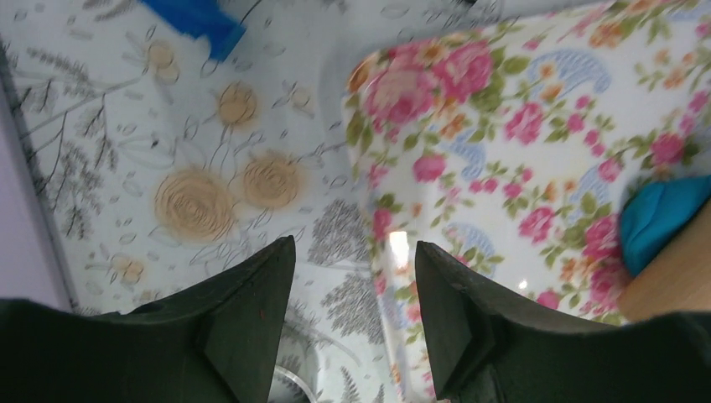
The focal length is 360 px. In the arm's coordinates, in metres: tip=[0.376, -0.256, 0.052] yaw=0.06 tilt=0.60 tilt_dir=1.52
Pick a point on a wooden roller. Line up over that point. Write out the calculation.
Wooden roller: at (670, 289)
Where the gripper would land: (347, 220)
Error right in the picture ≈ 0.149 m
Error up in the picture ≈ -0.024 m
Picture right, in the arm's axes = (cos(yaw), sin(yaw)) = (cos(0.06), sin(0.06)) = (0.998, 0.060)
Picture up, in the arm's axes = (-sin(yaw), cos(yaw)) = (-0.060, 0.998)
Move = error right × picture right + error up × picture up = 0.149 × (0.998, 0.060) + (-0.024) × (-0.060, 0.998) = (0.150, -0.015) m
New position = tip + move = (0.376, -0.256) + (0.150, -0.015) = (0.526, -0.271) m
Length of the move = √(0.150² + (-0.015)²) = 0.151 m
Already lined up (within 0.02 m)? 0.151 ≥ 0.02, so no
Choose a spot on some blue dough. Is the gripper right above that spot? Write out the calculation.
Blue dough: at (667, 203)
Where the gripper would land: (347, 220)
Error right in the picture ≈ 0.155 m
Error up in the picture ≈ 0.012 m
Picture right, in the arm's axes = (cos(yaw), sin(yaw)) = (cos(0.06), sin(0.06)) = (0.998, 0.060)
Picture up, in the arm's axes = (-sin(yaw), cos(yaw)) = (-0.060, 0.998)
Move = error right × picture right + error up × picture up = 0.155 × (0.998, 0.060) + 0.012 × (-0.060, 0.998) = (0.154, 0.021) m
New position = tip + move = (0.376, -0.256) + (0.154, 0.021) = (0.530, -0.235) m
Length of the move = √(0.154² + 0.021²) = 0.155 m
Lined up (within 0.02 m)? 0.155 ≥ 0.02, so no
